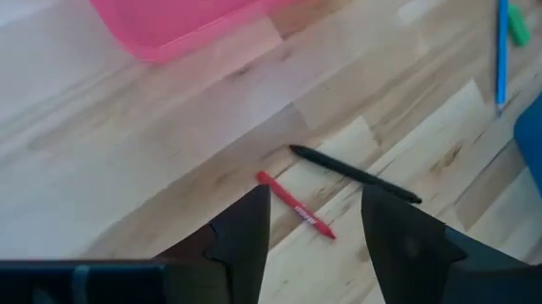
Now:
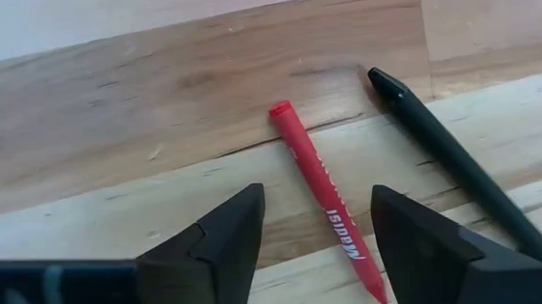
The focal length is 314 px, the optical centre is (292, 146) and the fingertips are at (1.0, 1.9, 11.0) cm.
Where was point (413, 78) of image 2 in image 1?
[308, 140]
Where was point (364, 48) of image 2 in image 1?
[283, 138]
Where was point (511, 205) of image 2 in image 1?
[370, 176]
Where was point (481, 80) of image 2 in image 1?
[335, 130]
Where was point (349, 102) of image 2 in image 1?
[285, 160]
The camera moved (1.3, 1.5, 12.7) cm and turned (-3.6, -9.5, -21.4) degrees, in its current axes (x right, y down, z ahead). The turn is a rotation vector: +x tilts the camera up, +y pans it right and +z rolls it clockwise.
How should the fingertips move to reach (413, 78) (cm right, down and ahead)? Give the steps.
Match in image 1: (308, 140)
Lens distortion: small
Corrected for the turn = (308, 140) rotated by (3.6, 9.5, 21.4) degrees = (365, 136)
Disparity in y = 136 − 78 = 58 px
Pixels from centre = 136 − 146 = -10 px
Depth = (focal length × move down − pixels from centre × move ahead) ÷ disparity = (314 × 1.5 − (-10) × 12.7) ÷ 58 = (471 − (-127)) ÷ 58 = 598 ÷ 58 = 10.3 cm
Right of the camera = (x − centre x) × depth ÷ focal length = (413 − 292) × 10.3 ÷ 314 = 4.0 cm
Down from the camera = (y − centre y) × depth ÷ focal length = (78 − 146) × 10.3 ÷ 314 = -2.2 cm
From the fingertips = (right, down, depth) − fingertips = (4.0, -2.2, 10.3) − (1.0, 1.9, 11.0) = (3.0, -4.1, -0.7) cm
Would the fingertips close on that exact spot? no
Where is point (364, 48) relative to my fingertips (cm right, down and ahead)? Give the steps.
Match in image 1: (283, 138)
Lens distortion: small
Corrected for the turn = (283, 138) rotated by (3.6, 9.5, 21.4) degrees = (341, 125)
Disparity in y = 125 − 48 = 77 px
Pixels from centre = 125 − 146 = -21 px
Depth = (focal length × move down − pixels from centre × move ahead) ÷ disparity = (314 × 1.5 − (-21) × 12.7) ÷ 77 = (471 − (-266.7)) ÷ 77 = 737.7 ÷ 77 = 9.6 cm
Right of the camera = (x − centre x) × depth ÷ focal length = (364 − 292) × 9.6 ÷ 314 = 2.2 cm
Down from the camera = (y − centre y) × depth ÷ focal length = (48 − 146) × 9.6 ÷ 314 = -3.0 cm
From the fingertips = (right, down, depth) − fingertips = (2.2, -3.0, 9.6) − (1.0, 1.9, 11.0) = (1.2, -4.9, -1.4) cm
Would the fingertips close on that exact spot? no
